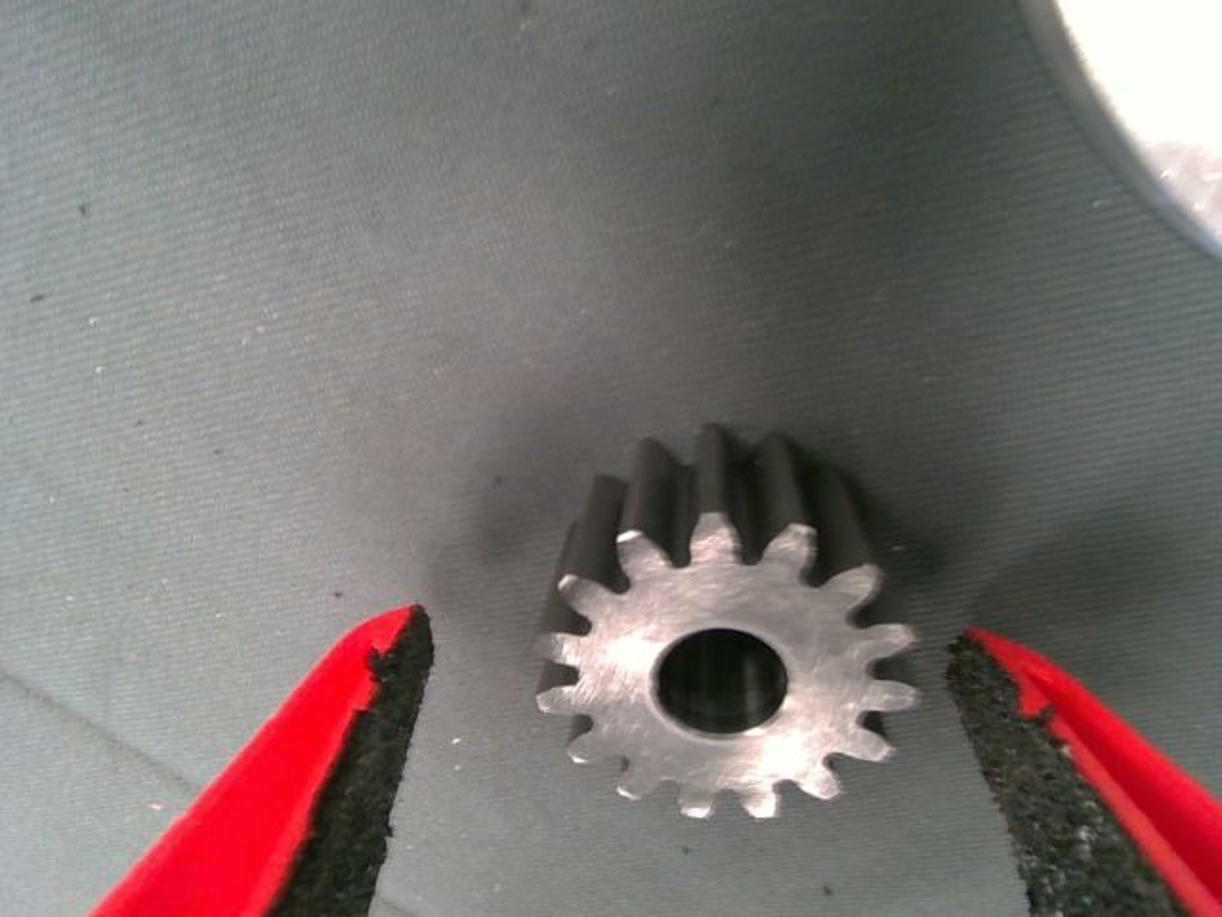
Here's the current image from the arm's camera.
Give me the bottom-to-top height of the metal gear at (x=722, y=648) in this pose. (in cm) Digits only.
2.4
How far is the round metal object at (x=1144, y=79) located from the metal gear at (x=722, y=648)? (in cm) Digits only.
7.1
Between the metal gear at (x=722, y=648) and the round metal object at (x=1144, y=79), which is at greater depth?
metal gear
